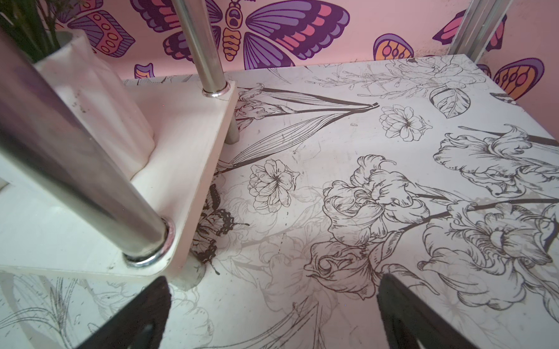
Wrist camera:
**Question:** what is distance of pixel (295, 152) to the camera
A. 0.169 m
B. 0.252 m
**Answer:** B

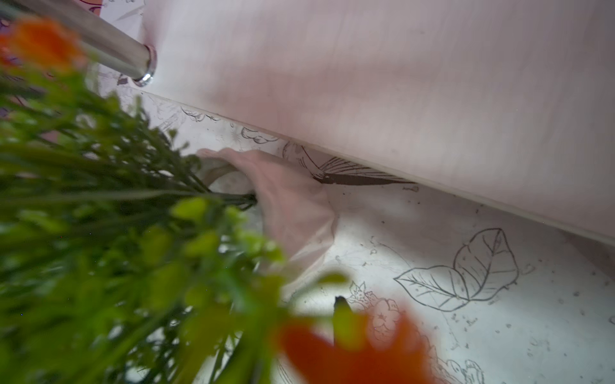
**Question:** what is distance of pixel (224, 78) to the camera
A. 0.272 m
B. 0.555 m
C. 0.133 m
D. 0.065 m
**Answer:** C

